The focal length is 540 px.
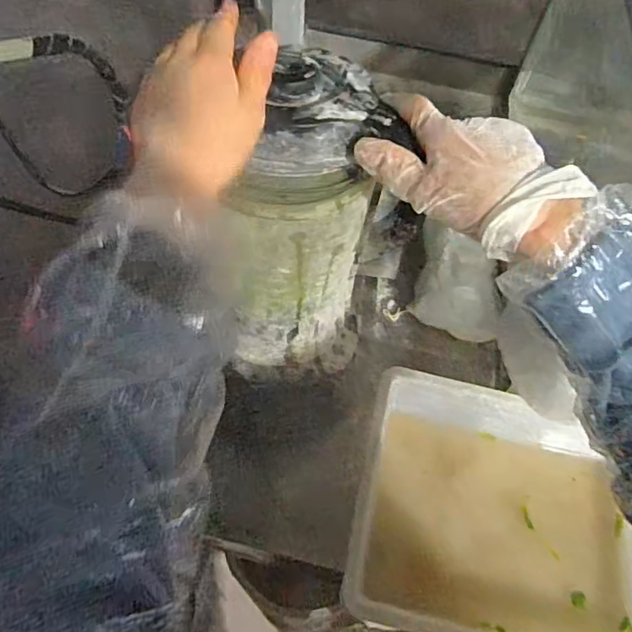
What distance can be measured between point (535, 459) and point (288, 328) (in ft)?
1.336

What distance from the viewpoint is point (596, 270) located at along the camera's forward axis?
270 millimetres

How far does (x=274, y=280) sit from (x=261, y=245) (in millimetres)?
49

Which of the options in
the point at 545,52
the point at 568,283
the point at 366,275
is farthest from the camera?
the point at 545,52

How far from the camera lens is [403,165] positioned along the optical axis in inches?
12.53

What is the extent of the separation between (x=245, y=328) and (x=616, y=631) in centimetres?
52.7

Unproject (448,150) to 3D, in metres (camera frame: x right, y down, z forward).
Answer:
(0.076, -0.095, 0.303)

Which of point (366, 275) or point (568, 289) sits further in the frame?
point (366, 275)

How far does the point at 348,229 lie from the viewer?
1.355 ft

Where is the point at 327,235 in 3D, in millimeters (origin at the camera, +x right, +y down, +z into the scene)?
(9, -60, 396)

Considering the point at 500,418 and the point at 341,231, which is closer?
the point at 341,231

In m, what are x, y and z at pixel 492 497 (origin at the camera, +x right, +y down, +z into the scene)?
(0.222, 0.226, 0.691)

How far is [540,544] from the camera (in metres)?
0.664

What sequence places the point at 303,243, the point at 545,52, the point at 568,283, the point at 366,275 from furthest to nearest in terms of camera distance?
1. the point at 545,52
2. the point at 366,275
3. the point at 303,243
4. the point at 568,283

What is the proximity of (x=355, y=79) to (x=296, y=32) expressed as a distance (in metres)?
0.617

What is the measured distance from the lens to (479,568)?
0.651m

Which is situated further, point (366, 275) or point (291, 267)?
point (366, 275)

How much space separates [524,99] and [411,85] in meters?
0.242

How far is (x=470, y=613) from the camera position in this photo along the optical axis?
0.636 m

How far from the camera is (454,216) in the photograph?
309mm

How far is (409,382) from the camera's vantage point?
26.88 inches

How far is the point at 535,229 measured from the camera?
0.927 ft

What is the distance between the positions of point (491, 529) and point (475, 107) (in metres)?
0.864
